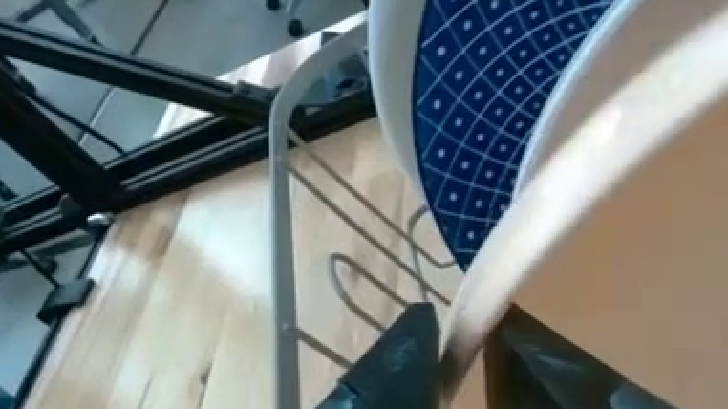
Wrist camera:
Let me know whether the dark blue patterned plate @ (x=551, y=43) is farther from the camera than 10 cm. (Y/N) Y
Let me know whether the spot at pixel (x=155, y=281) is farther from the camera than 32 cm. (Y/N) Y
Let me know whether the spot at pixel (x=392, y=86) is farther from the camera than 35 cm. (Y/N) N
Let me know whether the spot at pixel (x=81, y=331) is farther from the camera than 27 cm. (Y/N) Y
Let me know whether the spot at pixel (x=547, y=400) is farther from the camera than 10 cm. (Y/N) N
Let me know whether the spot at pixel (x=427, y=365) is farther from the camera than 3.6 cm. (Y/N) Y
